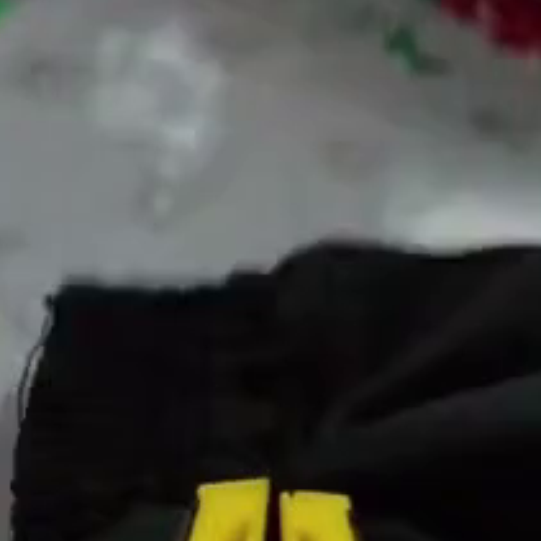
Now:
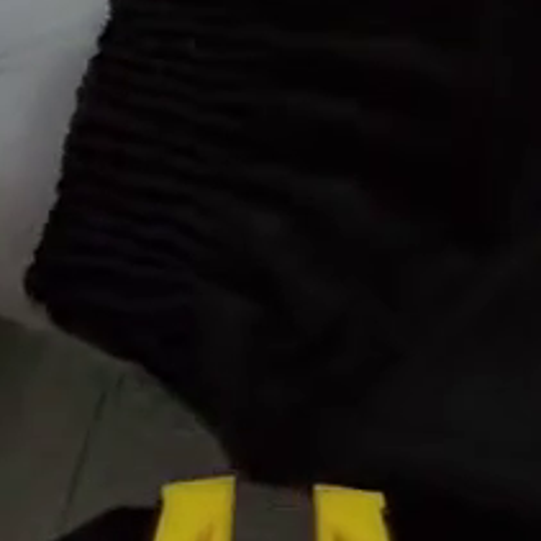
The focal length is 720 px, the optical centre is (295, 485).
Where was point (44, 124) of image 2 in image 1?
out of view
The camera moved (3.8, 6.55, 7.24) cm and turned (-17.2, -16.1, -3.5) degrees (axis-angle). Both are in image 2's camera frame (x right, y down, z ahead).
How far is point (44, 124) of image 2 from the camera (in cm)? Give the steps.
In image 1: out of view, so can't triangulate
Estimated depth ~ 24.6 cm
